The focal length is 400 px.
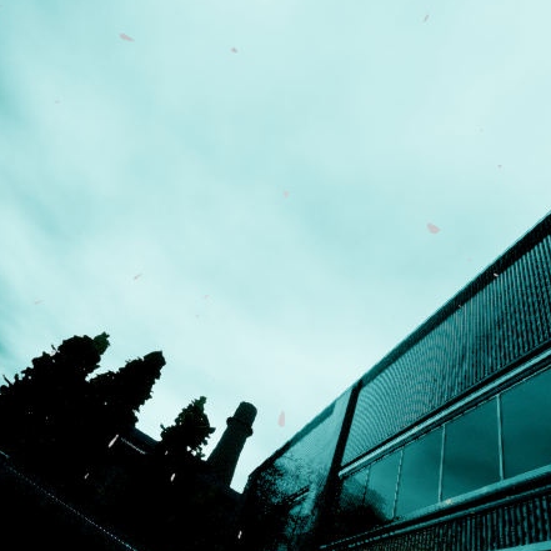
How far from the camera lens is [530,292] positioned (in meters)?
6.65

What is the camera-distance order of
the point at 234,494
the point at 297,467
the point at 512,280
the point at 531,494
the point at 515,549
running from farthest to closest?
the point at 234,494
the point at 297,467
the point at 512,280
the point at 531,494
the point at 515,549

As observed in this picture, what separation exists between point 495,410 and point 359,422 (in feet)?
14.5

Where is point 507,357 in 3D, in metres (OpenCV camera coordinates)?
(3.37, 1.22, 6.22)

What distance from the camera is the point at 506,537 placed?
4.48 meters

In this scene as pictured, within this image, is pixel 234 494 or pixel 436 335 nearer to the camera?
pixel 436 335

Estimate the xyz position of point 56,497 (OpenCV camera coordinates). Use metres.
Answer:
(-1.98, 2.01, 3.37)

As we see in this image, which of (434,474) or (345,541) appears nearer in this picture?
(434,474)

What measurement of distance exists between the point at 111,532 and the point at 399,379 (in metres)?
7.23

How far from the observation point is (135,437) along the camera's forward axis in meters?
33.3

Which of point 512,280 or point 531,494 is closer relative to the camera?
point 531,494

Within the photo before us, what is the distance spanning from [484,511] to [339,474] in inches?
189

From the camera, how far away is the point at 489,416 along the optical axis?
6061 millimetres

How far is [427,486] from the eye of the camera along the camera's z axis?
21.0 feet

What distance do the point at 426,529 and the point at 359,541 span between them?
6.01ft

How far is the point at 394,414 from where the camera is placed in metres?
8.51

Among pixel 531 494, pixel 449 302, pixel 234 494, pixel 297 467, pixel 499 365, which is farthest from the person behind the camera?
pixel 234 494

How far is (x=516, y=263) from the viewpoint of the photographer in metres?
7.54

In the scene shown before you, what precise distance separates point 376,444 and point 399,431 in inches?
31.2

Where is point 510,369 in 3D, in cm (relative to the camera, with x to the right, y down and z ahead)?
(330, 134, 603)

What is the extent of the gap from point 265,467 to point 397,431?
9782mm

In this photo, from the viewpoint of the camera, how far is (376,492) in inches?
301

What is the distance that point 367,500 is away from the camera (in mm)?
7769
